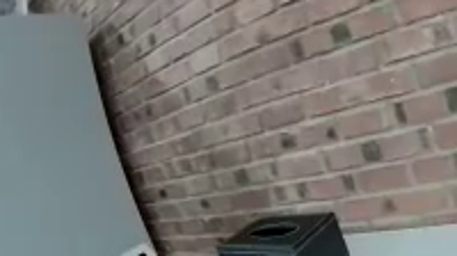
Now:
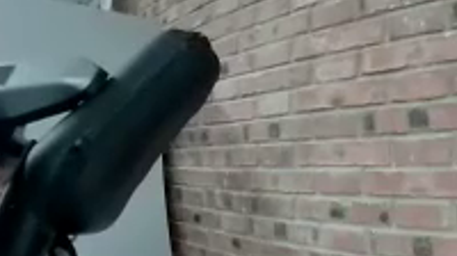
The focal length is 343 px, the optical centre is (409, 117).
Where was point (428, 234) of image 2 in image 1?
[373, 137]
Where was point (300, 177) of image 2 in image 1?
[246, 119]
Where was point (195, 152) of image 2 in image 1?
[144, 129]
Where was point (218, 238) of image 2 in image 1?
[187, 205]
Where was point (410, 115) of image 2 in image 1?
[332, 32]
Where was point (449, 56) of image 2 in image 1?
out of view
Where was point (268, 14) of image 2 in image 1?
out of view
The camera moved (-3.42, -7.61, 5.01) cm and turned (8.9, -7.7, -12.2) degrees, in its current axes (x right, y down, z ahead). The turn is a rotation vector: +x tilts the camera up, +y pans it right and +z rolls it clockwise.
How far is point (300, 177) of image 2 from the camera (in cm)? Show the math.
Same point in image 1: (246, 119)
Lens distortion: too large to triangulate
Depth ≈ 73.6 cm
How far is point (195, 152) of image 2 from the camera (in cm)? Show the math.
Same point in image 1: (144, 129)
Lens distortion: too large to triangulate
Depth ≈ 92.4 cm
